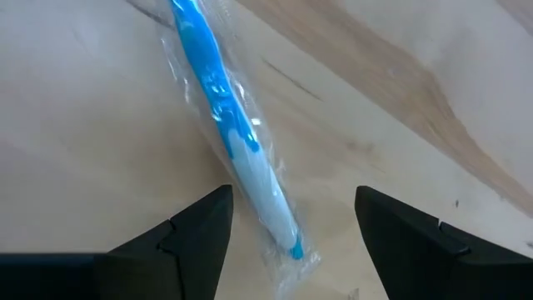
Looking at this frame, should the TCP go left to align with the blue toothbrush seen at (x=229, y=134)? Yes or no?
yes

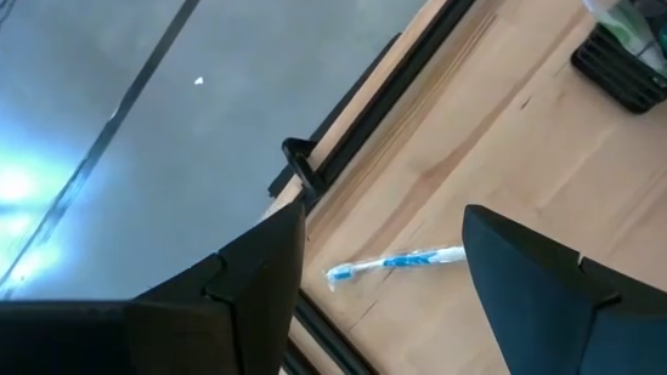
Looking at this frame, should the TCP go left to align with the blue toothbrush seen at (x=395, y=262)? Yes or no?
no

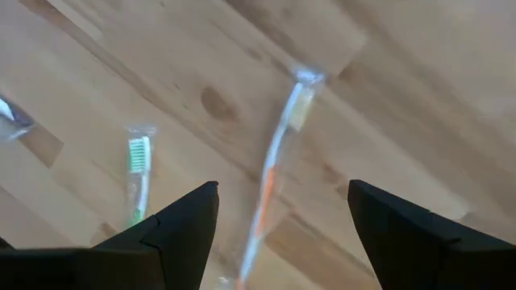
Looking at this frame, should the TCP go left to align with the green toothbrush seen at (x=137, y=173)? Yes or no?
yes

